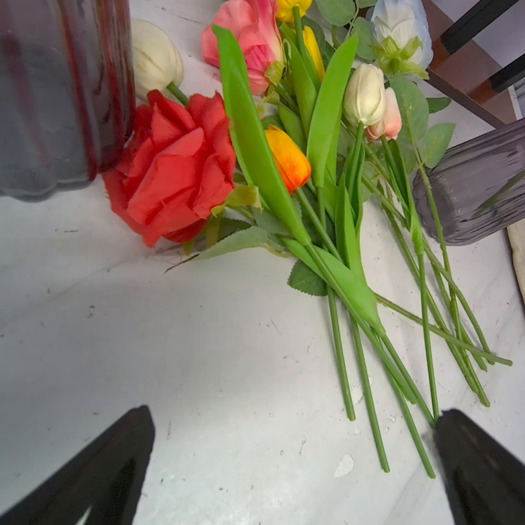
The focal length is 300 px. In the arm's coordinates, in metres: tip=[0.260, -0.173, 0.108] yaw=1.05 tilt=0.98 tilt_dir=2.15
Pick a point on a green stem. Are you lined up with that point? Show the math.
Green stem: at (355, 332)
Spot straight below the gripper: (207, 406)
Gap right in the picture ≈ 0.109 m
Gap up in the picture ≈ 0.045 m
Picture right, in the arm's axes = (cos(yaw), sin(yaw)) = (cos(1.05), sin(1.05)) = (0.498, 0.867)
Picture up, in the arm's axes = (-sin(yaw), cos(yaw)) = (-0.867, 0.498)
Move = gap right × picture right + gap up × picture up = 0.109 × (0.498, 0.867) + 0.045 × (-0.867, 0.498) = (0.015, 0.117) m
New position = tip + move = (0.260, -0.173) + (0.015, 0.117) = (0.275, -0.056) m
Length of the move = √(0.015² + 0.117²) = 0.118 m
Lined up (within 0.02 m)? 0.118 ≥ 0.02, so no
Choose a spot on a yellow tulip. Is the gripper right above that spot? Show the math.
Yellow tulip: at (292, 161)
Spot straight below the gripper: (207, 406)
Gap right in the picture ≈ 0.026 m
Gap up in the picture ≈ 0.138 m
Picture right, in the arm's axes = (cos(yaw), sin(yaw)) = (cos(1.05), sin(1.05)) = (0.498, 0.867)
Picture up, in the arm's axes = (-sin(yaw), cos(yaw)) = (-0.867, 0.498)
Move = gap right × picture right + gap up × picture up = 0.026 × (0.498, 0.867) + 0.138 × (-0.867, 0.498) = (-0.107, 0.091) m
New position = tip + move = (0.260, -0.173) + (-0.107, 0.091) = (0.153, -0.082) m
Length of the move = √((-0.107)² + 0.091²) = 0.140 m
Lined up (within 0.02 m)? 0.140 ≥ 0.02, so no
